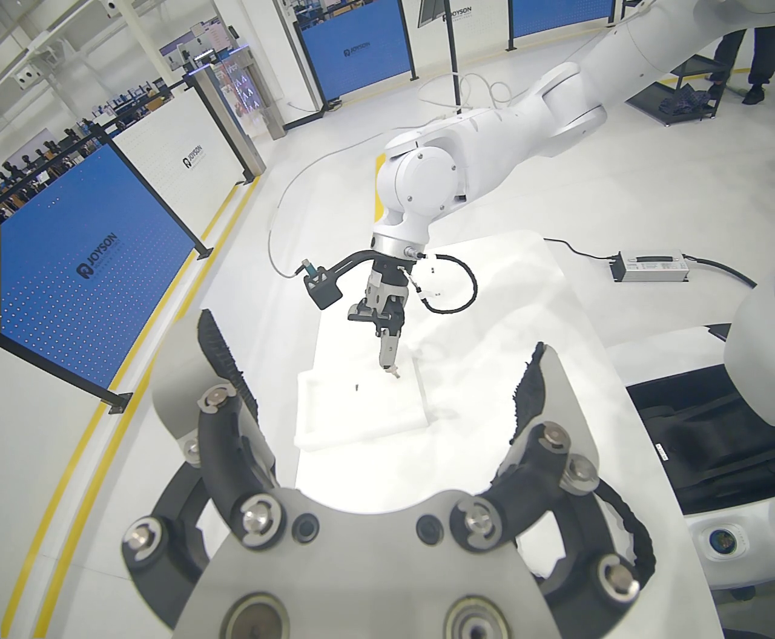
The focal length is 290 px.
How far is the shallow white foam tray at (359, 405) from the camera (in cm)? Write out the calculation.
True span ≈ 25.6 cm
Opposite edges: (297, 413), (421, 386)
Span in pixels = sqrt((421 - 297)^2 + (413 - 386)^2) = 127 px
Depth = focal length * true span / span in pixels = 290 * 25.6 / 127 = 58.5 cm
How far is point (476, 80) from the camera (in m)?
3.404
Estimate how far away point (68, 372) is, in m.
1.563
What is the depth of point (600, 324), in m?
1.188
